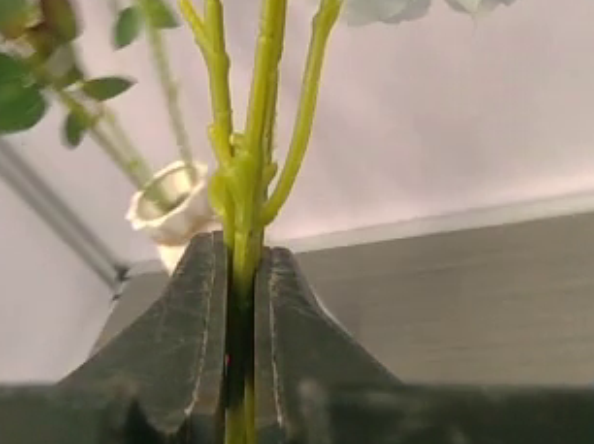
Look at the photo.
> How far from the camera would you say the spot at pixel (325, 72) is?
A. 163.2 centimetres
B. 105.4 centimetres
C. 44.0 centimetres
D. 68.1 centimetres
D
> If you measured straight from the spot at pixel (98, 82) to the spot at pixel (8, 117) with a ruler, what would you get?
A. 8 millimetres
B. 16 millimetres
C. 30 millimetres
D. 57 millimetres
D
